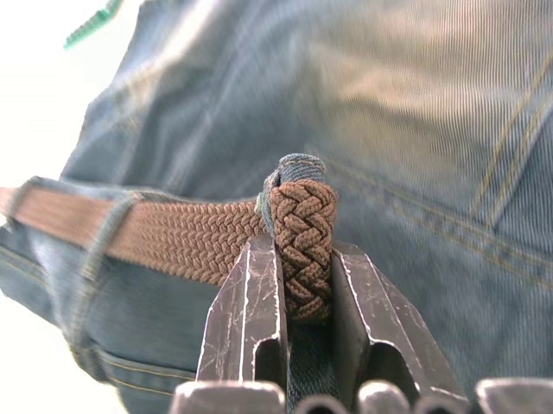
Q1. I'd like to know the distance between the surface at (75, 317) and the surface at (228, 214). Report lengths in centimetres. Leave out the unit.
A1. 12.1

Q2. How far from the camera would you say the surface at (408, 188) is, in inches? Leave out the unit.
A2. 5.4

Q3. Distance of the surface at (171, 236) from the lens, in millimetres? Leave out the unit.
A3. 122

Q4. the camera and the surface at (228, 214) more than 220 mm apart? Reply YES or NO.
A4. NO

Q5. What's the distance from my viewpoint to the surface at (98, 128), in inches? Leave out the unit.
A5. 12.1

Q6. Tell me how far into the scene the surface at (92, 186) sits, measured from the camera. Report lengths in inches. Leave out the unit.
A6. 6.9

